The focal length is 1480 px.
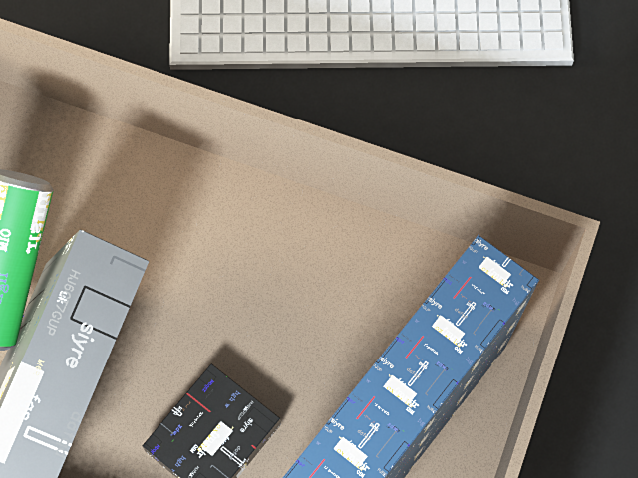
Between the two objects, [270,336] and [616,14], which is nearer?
[270,336]

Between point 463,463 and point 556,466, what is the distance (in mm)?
77

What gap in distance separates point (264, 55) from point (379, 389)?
0.401 meters

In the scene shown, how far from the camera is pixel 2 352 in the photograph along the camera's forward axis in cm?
123.4

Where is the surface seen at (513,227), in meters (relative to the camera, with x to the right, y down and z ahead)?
(0.158, -0.009, 1.201)

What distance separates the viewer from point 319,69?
132.2 cm

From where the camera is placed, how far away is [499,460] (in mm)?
1208

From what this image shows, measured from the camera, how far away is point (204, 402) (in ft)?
3.917

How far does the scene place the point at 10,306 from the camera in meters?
1.139

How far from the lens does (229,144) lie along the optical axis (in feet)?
4.127

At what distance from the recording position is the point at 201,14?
4.342 ft

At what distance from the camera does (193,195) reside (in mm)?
1280

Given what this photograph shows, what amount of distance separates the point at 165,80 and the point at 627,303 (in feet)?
1.411

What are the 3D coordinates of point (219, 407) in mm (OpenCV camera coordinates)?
(-80, 136, 1193)

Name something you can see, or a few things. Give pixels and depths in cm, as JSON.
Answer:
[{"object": "box", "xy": [212, 429], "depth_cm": 118.7}]

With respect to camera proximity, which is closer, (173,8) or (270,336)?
(270,336)

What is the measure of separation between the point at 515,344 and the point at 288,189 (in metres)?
0.235
